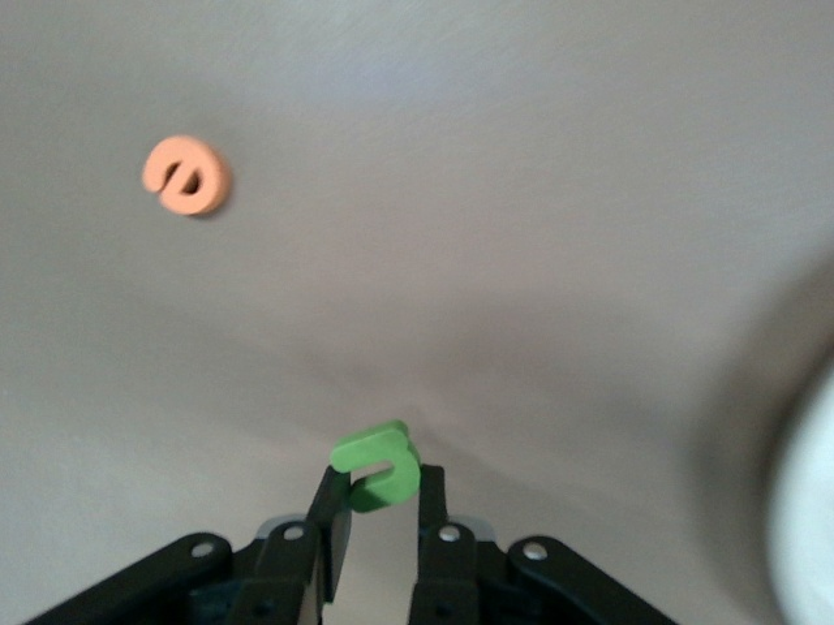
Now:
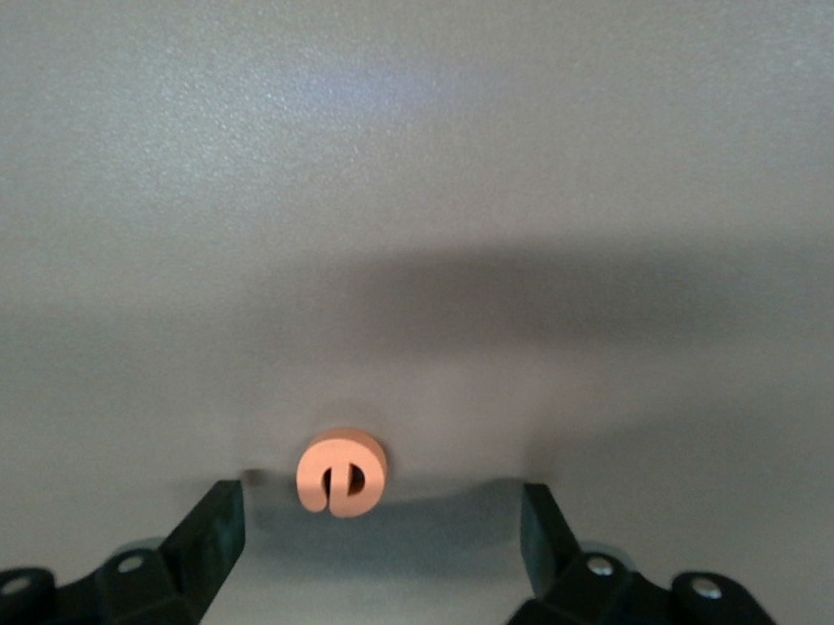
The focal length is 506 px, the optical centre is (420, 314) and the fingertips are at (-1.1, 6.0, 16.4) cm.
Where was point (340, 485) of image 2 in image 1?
[176, 179]
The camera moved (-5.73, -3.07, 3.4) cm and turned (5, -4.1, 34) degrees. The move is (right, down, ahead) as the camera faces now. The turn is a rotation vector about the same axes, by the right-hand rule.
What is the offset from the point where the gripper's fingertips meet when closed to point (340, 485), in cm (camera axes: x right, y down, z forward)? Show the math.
Same point in image 1: (176, 179)
Lens distortion: small
With the camera's turn undone = (176, 179) rotated by (-5, 4.1, -34) degrees = (199, 368)
Shift in x = 199 − 340 = -141 px
Pixels from centre = 199 − 420 = -221 px
Depth = (focal length × move right − pixels from centre × move ahead) ÷ shift = (506 × (-5.73) − (-221) × 3.4) ÷ (-141) = (-2899.38 − (-751.4)) ÷ (-141) = -2147.98 ÷ (-141) = 15.2 cm
Right of the camera = (x − centre x) × depth ÷ focal length = (340 − 420) × 15.2 ÷ 506 = -2.4 cm
Down from the camera = (y − centre y) × depth ÷ focal length = (485 − 314) × 15.2 ÷ 506 = 5.1 cm
Offset = (right, down, depth) − fingertips = (-2.4, 5.1, 15.2) − (-1.1, 6.0, 16.4) = (-1.3, -0.9, -1.2) cm
Between the fingers? yes
